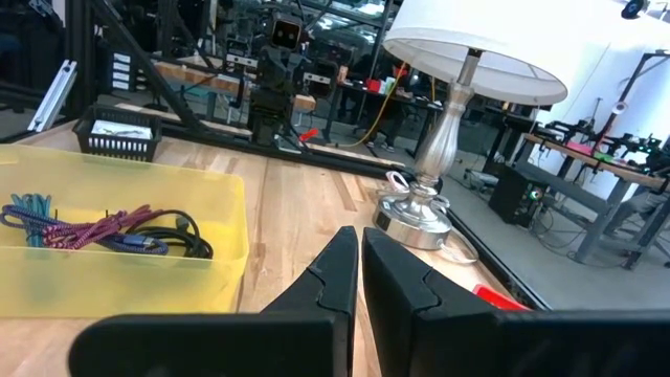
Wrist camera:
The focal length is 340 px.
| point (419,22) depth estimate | 41.1 cm |
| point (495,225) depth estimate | 316.2 cm |
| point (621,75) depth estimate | 354.2 cm |
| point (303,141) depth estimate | 79.3 cm |
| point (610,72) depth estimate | 355.5 cm |
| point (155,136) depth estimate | 58.3 cm |
